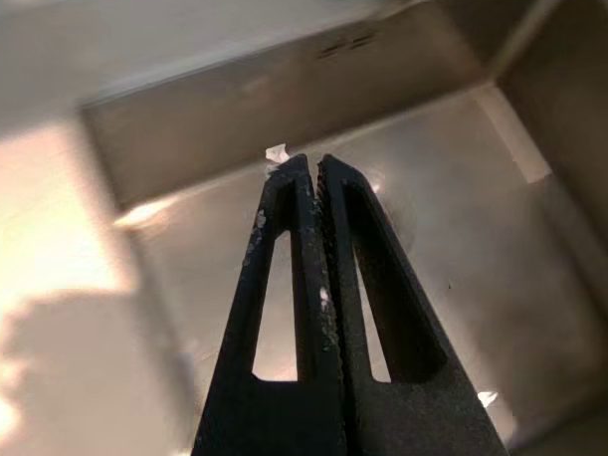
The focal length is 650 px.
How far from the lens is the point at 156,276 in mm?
675

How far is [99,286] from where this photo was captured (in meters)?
0.463

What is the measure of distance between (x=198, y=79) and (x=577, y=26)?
16.82 inches

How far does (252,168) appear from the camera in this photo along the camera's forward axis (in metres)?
0.735

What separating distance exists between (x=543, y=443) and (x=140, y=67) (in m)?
0.505

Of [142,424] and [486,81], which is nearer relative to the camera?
[142,424]

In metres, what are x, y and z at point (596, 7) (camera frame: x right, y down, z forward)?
(0.303, -0.229, 0.685)

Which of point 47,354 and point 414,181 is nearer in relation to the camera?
point 47,354

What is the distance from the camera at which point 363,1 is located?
0.593 m

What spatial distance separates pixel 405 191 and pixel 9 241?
1.502ft

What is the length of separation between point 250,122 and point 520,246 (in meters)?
0.350

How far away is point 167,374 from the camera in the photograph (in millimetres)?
456

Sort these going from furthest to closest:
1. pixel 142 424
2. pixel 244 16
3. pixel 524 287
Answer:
pixel 524 287
pixel 244 16
pixel 142 424

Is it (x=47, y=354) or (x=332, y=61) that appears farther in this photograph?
(x=332, y=61)

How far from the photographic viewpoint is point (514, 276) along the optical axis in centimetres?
75.0

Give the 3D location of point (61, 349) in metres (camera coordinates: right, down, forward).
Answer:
(-0.169, 0.085, 0.442)

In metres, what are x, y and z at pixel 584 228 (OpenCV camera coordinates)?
(0.329, 0.000, 0.786)

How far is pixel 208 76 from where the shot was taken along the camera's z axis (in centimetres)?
55.4

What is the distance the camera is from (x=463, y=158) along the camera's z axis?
799 mm

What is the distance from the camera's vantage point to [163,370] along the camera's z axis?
0.456 metres

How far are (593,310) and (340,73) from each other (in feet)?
1.279

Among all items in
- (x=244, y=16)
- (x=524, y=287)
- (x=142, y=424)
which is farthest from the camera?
(x=524, y=287)

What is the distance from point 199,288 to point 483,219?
1.114 feet
